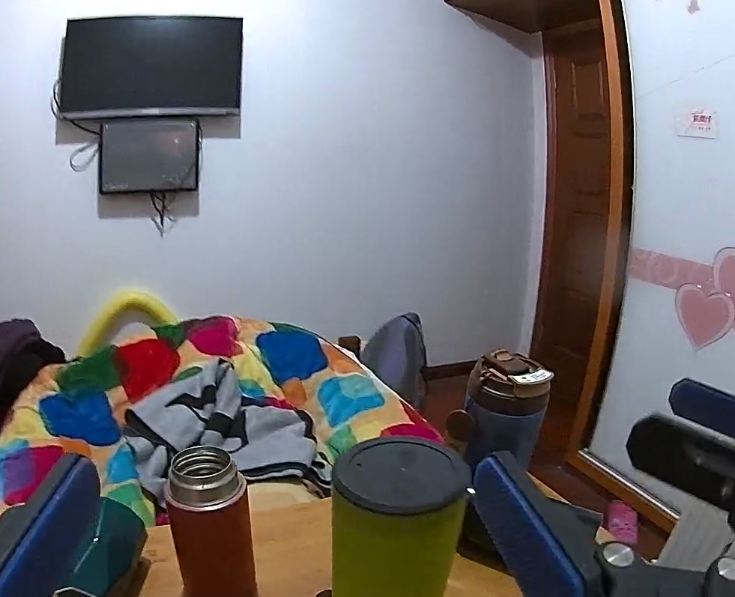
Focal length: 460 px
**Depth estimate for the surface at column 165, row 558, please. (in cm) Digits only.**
33.2

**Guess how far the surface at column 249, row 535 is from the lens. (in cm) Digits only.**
29.8

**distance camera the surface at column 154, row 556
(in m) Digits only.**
0.332

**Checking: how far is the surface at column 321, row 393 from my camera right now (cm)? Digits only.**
98.1

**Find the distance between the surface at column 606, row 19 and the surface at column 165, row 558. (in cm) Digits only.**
188.6

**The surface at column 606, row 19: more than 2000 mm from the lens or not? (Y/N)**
N.

